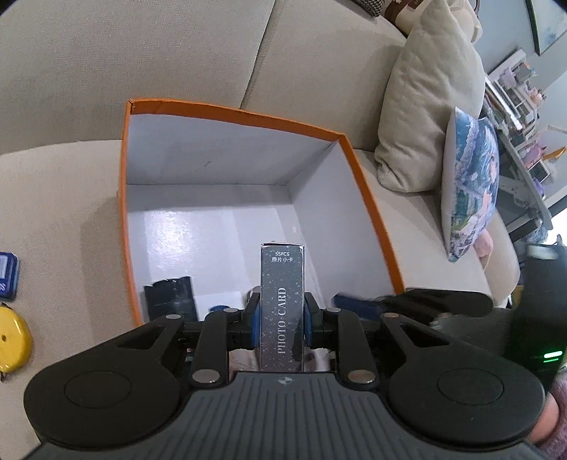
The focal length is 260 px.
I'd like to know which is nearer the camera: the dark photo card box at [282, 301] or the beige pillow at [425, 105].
Going with the dark photo card box.
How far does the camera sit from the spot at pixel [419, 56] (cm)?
Depth: 36.0 cm.
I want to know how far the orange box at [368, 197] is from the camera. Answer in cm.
Around 25.5 cm.
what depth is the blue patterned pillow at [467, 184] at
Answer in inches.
Somewhere near 17.6 in.
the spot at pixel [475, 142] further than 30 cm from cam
Yes.
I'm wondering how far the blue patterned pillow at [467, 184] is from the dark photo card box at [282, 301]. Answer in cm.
Roughly 50.4 cm.
